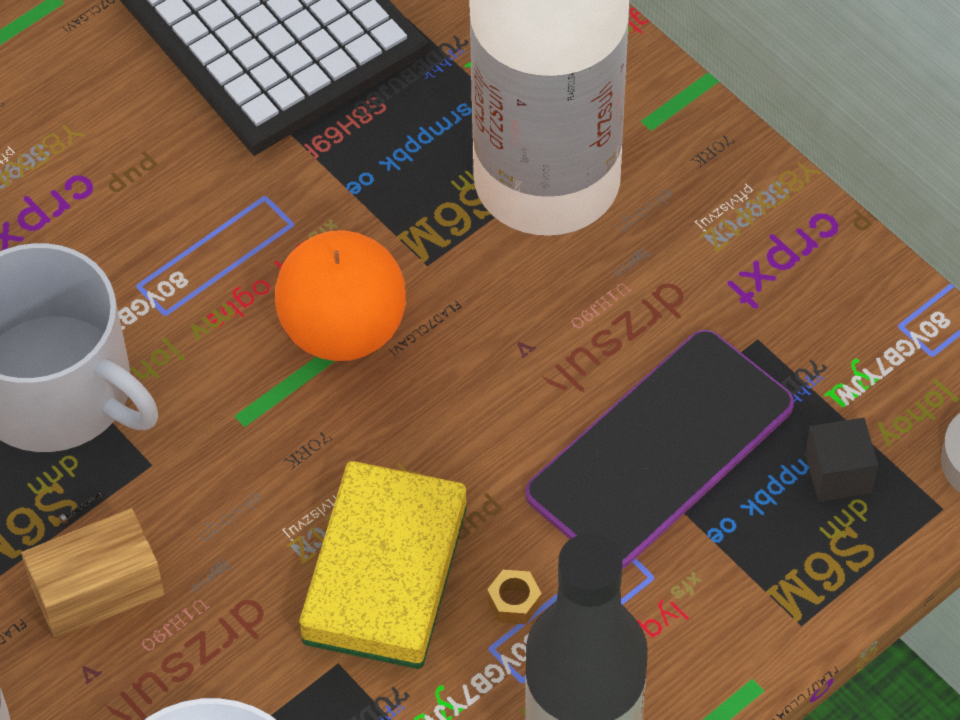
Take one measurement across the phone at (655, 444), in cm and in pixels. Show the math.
Real span ≈ 7.5 cm
Edges: (616, 402), (703, 495)
Apparent span = √((703 − 616)² + (495 − 402)²) = 127 px
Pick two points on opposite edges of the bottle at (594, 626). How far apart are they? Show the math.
Real span ≈ 5.3 cm
Edges: (532, 626), (640, 626)
Apparent span = 640 − 532 = 108 px
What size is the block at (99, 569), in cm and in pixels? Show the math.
Real span ≈ 6.5 cm
Edges: (36, 596), (150, 549)
Apparent span = √((150 − 36)² + (596 − 549)²) = 123 px
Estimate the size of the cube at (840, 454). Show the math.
Real span ≈ 4.3 cm
Edges: (835, 422), (847, 496)
Apparent span = √((847 − 835)² + (496 − 422)²) = 75 px
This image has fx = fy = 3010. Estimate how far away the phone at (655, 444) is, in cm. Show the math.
Depth = focal length × real span / apparent span = 3010 × 7.5 / 127 = 177.8 cm
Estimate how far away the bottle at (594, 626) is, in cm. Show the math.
Depth = focal length × real span / apparent span = 3010 × 5.3 / 108 = 147.7 cm
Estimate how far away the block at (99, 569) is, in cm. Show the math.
Depth = focal length × real span / apparent span = 3010 × 6.5 / 123 = 159.1 cm
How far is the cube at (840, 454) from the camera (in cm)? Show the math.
Depth = focal length × real span / apparent span = 3010 × 4.3 / 75 = 172.6 cm
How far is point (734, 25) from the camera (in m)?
2.094
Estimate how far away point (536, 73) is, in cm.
164.5
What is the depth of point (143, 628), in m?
1.643
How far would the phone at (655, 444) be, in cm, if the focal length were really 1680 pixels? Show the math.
Depth = focal length × real span / apparent span = 1680 × 7.5 / 127 = 99.2 cm
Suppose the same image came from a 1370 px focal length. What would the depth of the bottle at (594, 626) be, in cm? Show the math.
Depth = focal length × real span / apparent span = 1370 × 5.3 / 108 = 67.2 cm
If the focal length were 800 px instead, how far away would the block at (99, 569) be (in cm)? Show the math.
Depth = focal length × real span / apparent span = 800 × 6.5 / 123 = 42.3 cm
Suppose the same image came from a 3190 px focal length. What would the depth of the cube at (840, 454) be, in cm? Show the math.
Depth = focal length × real span / apparent span = 3190 × 4.3 / 75 = 182.9 cm
